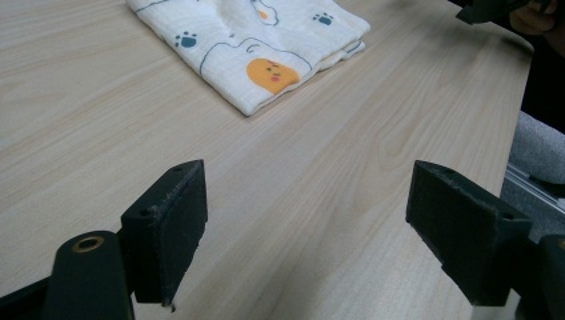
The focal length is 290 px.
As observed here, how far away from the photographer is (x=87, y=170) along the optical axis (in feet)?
0.466

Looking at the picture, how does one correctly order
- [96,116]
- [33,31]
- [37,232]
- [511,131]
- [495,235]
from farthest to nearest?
[511,131], [33,31], [96,116], [37,232], [495,235]

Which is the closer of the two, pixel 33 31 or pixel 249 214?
pixel 249 214

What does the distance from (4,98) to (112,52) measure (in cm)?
6.5

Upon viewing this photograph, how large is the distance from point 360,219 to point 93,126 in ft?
0.506

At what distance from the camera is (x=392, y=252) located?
14.8 cm

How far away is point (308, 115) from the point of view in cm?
19.5

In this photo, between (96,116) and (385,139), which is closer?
(96,116)

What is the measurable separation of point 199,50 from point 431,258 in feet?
0.621

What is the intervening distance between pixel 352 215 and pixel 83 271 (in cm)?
12.7

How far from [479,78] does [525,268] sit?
0.260 metres

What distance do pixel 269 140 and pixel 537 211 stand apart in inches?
57.50

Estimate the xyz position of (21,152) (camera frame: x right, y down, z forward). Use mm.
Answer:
(-128, -4, 141)

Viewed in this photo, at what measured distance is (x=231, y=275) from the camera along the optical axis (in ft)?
0.417

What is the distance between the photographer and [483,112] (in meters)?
0.237

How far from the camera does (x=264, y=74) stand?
0.194 m

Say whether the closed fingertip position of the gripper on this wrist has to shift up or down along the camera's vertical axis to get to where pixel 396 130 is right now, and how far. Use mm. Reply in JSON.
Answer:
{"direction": "up", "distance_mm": 29}

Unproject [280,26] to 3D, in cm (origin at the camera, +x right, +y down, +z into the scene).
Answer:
(-0.2, -10.9, 23.5)

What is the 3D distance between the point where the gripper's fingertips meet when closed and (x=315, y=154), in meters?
0.065

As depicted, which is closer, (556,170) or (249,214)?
(249,214)

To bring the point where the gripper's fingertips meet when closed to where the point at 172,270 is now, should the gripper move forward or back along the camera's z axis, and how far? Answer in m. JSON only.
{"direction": "back", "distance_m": 0.042}

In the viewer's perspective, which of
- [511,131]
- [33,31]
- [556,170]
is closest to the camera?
[33,31]

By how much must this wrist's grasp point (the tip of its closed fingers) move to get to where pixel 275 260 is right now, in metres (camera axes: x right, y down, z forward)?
(-0.013, 0.039, 0.021)

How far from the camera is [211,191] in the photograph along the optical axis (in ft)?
0.487

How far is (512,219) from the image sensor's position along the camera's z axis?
64mm

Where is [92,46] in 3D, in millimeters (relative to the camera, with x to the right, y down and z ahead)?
(-129, -77, 194)

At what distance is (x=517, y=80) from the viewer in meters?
0.279
